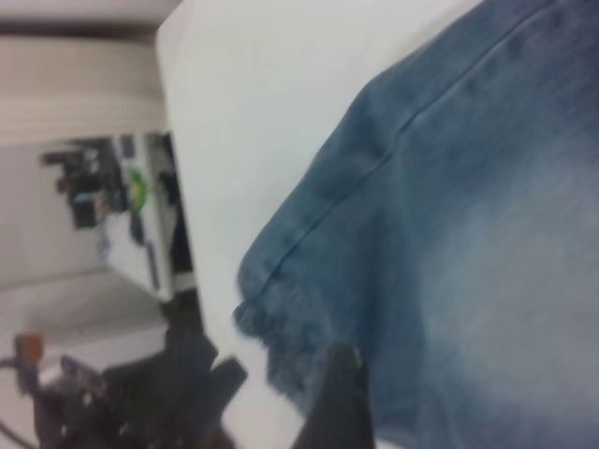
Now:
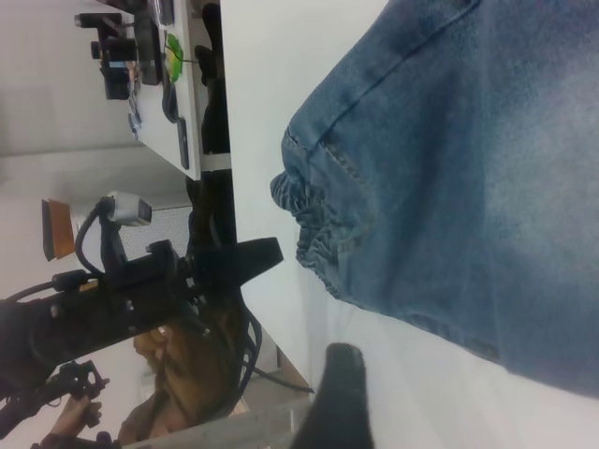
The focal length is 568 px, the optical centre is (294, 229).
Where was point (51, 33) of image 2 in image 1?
[16, 173]
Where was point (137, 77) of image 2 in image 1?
[102, 208]
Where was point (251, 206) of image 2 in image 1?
[221, 331]
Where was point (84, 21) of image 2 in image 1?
[48, 159]
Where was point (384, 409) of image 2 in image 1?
out of view
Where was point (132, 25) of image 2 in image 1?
[96, 160]
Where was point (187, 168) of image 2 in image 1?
[158, 290]
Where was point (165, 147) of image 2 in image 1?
[133, 271]
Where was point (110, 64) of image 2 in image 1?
[76, 197]
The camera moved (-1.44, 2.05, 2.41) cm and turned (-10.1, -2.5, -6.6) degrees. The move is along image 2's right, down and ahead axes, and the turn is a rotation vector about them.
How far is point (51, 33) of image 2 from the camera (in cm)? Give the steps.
Same point in image 1: (16, 173)
Lens distortion: small
Corrected for the turn = (16, 173) rotated by (10.1, 2.5, 6.6) degrees = (50, 40)
Disparity in y = 40 − 33 = 7 px, too small to triangulate
Depth ≈ 269.9 cm
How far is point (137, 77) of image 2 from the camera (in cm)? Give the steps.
Same point in image 1: (102, 208)
Lens distortion: small
Corrected for the turn = (102, 208) rotated by (10.1, 2.5, 6.6) degrees = (134, 86)
Disparity in y = 86 − 77 = 9 px, too small to triangulate
Depth ≈ 236.5 cm
